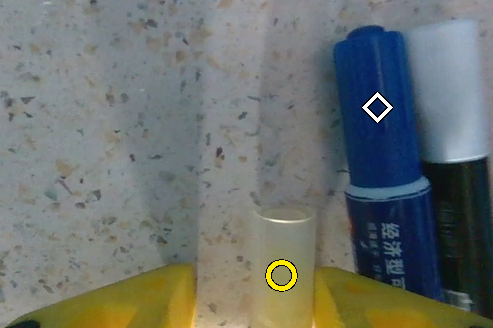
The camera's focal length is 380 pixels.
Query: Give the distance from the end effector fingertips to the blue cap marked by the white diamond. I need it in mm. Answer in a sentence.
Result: The blue cap marked by the white diamond sits 52 mm from the gripper's fingertips.
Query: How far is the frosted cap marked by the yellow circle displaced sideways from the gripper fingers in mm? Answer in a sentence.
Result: The side offset from the fingertips to the frosted cap marked by the yellow circle works out to 7 mm right.
